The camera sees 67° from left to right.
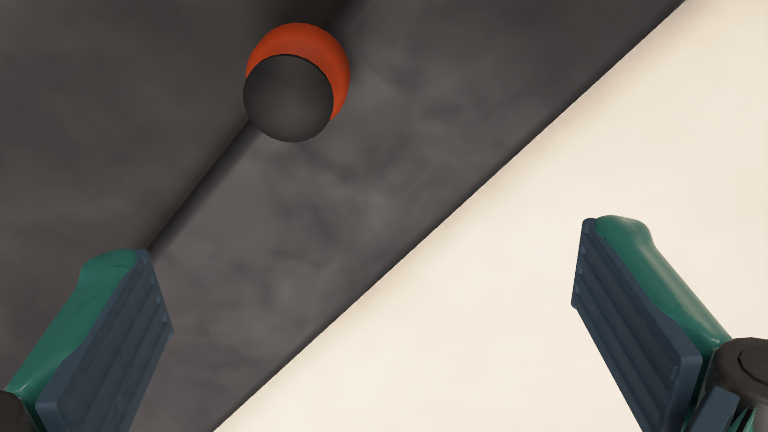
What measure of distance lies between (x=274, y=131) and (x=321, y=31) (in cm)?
3.6

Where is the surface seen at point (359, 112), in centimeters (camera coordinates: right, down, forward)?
(-0.8, -3.5, 19.5)

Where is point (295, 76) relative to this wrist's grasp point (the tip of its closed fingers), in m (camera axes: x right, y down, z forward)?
(-0.021, -0.052, 0.023)

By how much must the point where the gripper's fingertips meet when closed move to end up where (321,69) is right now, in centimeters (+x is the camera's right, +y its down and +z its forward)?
(-1.5, -5.7, 3.7)

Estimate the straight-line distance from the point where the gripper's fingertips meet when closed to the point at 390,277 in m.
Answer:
0.123

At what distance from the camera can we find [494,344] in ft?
0.910

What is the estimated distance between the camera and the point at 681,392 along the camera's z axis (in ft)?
0.314

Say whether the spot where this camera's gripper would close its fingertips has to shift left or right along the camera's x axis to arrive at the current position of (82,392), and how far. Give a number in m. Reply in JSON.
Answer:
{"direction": "left", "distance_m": 0.048}

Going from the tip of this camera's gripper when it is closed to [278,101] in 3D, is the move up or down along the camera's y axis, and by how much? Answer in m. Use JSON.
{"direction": "up", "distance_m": 0.046}

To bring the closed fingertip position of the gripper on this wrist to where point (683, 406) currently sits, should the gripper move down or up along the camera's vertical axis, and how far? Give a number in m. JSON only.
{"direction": "down", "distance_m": 0.019}

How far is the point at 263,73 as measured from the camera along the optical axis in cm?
16.0

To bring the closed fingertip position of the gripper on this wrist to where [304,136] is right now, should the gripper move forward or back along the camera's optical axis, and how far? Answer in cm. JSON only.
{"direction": "forward", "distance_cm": 3.5}

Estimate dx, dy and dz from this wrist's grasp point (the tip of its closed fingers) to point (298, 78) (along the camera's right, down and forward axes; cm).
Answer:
(-2.0, -5.2, 2.4)

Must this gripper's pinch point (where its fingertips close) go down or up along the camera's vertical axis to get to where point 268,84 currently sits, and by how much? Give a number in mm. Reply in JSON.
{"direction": "up", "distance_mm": 50}

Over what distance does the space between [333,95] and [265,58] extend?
0.070 ft

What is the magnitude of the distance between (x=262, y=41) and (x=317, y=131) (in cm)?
3.3

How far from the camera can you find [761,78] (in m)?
0.208

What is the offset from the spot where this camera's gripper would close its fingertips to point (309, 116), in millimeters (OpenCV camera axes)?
(-18, -42, 29)

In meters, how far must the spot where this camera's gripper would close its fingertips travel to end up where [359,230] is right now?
0.084

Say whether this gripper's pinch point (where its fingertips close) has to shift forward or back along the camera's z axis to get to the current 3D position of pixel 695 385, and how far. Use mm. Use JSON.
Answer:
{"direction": "back", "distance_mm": 35}
